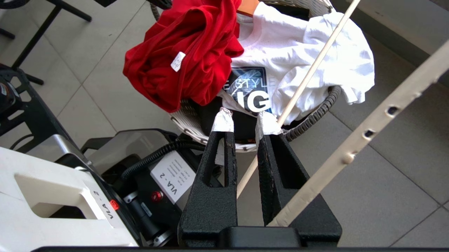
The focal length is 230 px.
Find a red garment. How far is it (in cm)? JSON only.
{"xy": [195, 29], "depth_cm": 38.6}
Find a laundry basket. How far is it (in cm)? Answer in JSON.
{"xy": [184, 117], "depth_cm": 49.4}
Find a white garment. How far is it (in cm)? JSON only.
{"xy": [282, 40], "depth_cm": 40.9}
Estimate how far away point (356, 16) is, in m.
0.62
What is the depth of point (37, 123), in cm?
56.1
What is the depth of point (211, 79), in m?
0.38
